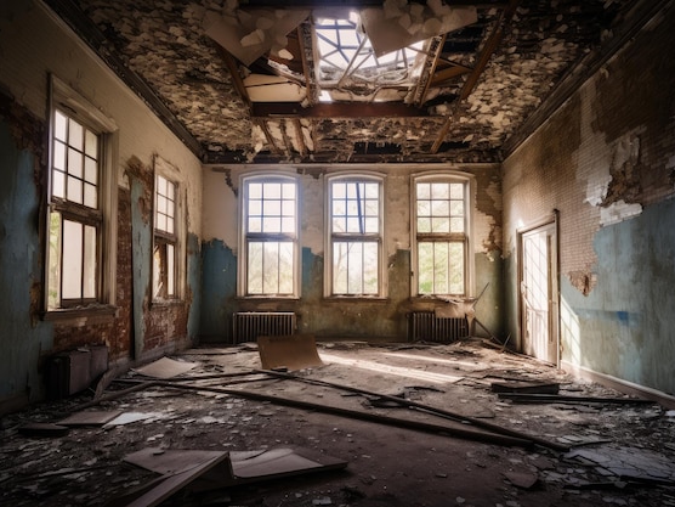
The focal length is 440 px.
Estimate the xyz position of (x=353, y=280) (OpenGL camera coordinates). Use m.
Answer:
(0.32, -0.51, -8.51)

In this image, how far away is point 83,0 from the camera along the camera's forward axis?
409 cm

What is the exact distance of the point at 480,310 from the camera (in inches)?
325

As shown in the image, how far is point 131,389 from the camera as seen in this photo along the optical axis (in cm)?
421

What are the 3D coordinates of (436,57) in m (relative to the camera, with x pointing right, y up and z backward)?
(1.06, 2.09, -4.72)

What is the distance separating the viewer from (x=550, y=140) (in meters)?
6.14

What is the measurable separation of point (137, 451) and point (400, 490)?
1.61 meters

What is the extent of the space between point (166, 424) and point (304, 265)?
5.29m

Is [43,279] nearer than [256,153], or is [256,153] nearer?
[43,279]

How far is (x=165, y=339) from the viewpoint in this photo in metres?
6.69

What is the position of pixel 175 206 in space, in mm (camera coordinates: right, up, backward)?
(-2669, 780, -7309)

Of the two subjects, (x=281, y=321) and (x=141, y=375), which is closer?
(x=141, y=375)

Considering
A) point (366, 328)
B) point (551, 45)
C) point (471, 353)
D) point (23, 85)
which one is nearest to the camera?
point (23, 85)

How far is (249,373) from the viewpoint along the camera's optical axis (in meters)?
5.13

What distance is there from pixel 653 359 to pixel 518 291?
3639mm

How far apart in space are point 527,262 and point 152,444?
20.4 ft

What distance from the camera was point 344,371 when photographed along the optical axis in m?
5.51

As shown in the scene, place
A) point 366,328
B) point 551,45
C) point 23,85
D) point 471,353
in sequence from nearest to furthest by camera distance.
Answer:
point 23,85
point 551,45
point 471,353
point 366,328

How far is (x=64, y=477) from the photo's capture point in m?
2.36

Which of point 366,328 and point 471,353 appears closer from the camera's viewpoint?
point 471,353

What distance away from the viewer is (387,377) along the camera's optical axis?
511cm

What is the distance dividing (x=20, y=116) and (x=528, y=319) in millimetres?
7012

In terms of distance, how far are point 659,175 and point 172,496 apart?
4.33 metres
